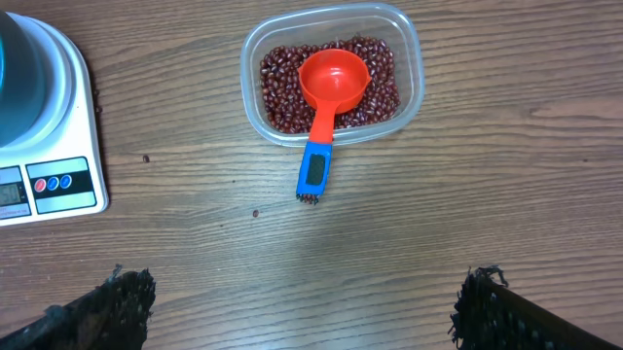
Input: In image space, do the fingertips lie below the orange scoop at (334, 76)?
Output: yes
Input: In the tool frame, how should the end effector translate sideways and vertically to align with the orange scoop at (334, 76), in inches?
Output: right: 0.9 in, up: 1.1 in
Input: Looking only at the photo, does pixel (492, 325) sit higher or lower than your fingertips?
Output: lower
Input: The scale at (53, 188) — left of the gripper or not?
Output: yes
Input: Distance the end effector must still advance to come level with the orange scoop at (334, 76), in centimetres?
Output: roughly 25.4 cm
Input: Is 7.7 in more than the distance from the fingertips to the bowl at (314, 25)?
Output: no
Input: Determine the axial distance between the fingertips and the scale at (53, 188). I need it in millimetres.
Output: roughly 228 mm
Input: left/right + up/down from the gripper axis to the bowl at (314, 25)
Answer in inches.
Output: right: 0.2 in, up: 2.9 in
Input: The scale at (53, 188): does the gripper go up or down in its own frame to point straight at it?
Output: down
